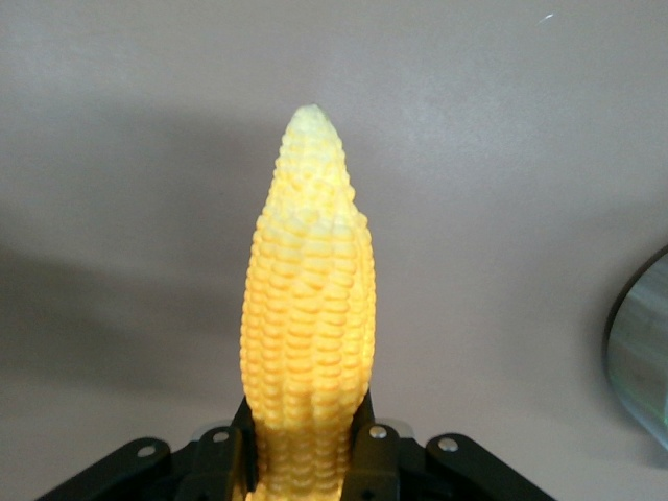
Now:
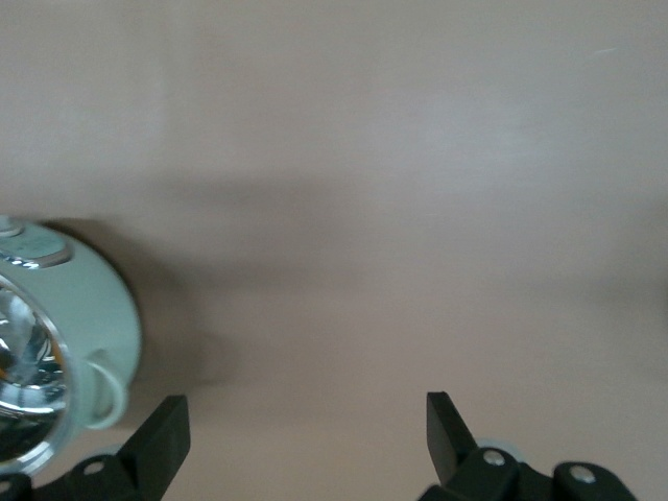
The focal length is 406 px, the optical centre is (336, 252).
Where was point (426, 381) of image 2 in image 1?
hidden
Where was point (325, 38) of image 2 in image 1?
out of view
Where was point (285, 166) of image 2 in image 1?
[120, 107]
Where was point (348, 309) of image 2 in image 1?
[195, 297]
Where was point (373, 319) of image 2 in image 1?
[225, 313]
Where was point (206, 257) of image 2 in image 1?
[16, 211]
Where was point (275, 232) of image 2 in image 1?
[106, 191]
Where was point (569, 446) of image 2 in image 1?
hidden
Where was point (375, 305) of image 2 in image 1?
[228, 296]
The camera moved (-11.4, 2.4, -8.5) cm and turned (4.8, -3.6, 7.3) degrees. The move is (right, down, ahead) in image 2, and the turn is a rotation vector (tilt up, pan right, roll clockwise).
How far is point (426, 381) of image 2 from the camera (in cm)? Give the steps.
In image 1: hidden, so can't triangulate
Estimated depth ≈ 48.3 cm
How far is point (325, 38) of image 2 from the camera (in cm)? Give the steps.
In image 1: out of view, so can't triangulate
Estimated depth ≈ 40.6 cm
